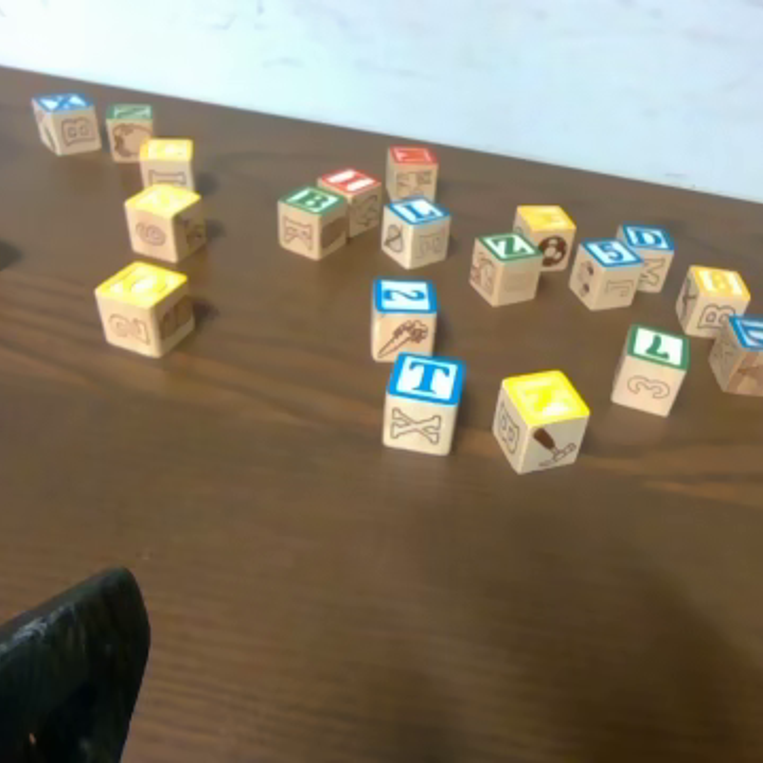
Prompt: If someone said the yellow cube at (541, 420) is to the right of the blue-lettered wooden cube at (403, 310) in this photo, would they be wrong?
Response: No

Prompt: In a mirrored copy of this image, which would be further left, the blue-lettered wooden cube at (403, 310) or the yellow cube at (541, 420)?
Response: The yellow cube

